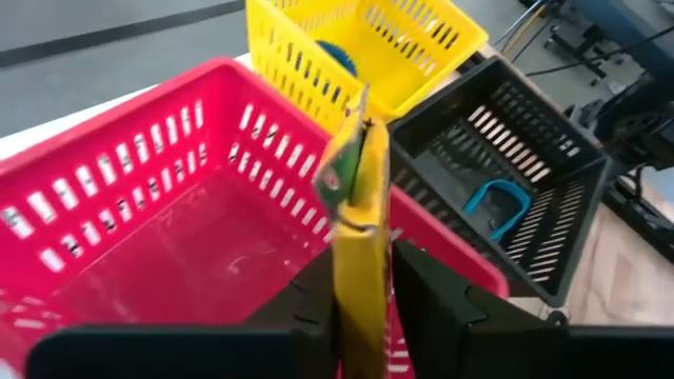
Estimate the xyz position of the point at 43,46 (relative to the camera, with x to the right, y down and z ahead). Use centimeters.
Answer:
(-108.3, -53.5, 123.4)

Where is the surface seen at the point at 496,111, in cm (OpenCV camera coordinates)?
(12.5, -6.5, 27.0)

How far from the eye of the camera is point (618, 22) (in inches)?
31.34

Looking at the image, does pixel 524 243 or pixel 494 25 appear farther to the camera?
pixel 494 25

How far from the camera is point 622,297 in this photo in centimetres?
45.8

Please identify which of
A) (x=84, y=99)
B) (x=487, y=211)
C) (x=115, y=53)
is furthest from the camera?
(x=115, y=53)

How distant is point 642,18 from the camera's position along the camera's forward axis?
77.7 centimetres

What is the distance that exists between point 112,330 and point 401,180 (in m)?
0.152

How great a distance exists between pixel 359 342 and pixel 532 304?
1.285 feet

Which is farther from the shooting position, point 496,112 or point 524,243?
point 496,112

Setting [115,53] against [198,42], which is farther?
[198,42]

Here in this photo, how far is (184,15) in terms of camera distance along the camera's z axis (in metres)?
1.573

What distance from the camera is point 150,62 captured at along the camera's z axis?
1.373 m

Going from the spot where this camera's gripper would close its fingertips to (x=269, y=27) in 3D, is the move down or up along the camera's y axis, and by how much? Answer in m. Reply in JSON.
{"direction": "up", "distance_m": 0.113}

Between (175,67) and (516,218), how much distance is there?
151.3cm

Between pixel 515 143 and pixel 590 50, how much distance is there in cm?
353.5

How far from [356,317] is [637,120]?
2.109 feet

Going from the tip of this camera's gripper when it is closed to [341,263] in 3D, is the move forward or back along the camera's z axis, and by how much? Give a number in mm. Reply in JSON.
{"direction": "back", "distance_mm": 42}

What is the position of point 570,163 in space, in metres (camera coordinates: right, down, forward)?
(0.174, -0.022, 0.255)

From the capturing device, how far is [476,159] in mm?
276

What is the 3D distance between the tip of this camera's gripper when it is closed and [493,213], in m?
0.183

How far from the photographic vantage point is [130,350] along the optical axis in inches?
1.37

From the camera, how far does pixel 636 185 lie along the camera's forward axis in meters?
0.568

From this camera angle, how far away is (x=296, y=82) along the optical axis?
0.654 ft

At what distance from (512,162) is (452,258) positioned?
15.4 centimetres

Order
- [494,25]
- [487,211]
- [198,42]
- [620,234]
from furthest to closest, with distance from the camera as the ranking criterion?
1. [494,25]
2. [198,42]
3. [620,234]
4. [487,211]

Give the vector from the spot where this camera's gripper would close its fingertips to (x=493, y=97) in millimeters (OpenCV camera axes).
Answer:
(111, -94, 158)
